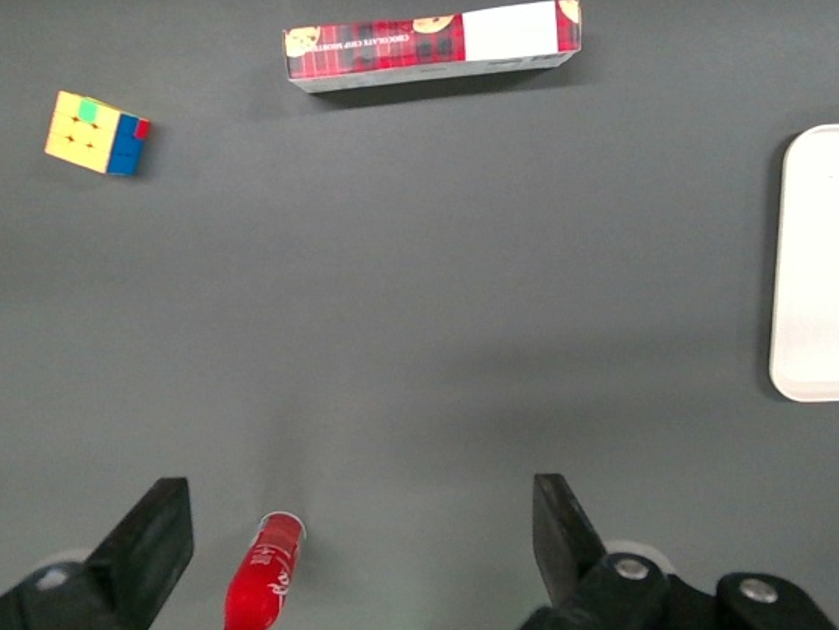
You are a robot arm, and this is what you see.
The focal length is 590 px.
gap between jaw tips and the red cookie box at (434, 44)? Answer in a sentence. The separation between the fingertips and the red cookie box at (434, 44) measures 38.7 centimeters.
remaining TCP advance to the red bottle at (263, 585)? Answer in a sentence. The forward offset of the red bottle at (263, 585) from the gripper's fingertips along the tool axis is 28.7 centimeters.
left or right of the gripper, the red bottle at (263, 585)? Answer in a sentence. Compared with the jaws, the red bottle at (263, 585) is off to the left.
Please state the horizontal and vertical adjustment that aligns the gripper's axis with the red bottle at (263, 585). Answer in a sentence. In the gripper's frame, pointing the fingers straight at the red bottle at (263, 585) calls for a shift of 10.0 centimeters left and 24.5 centimeters down.
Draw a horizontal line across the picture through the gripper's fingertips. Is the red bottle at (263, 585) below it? Yes.
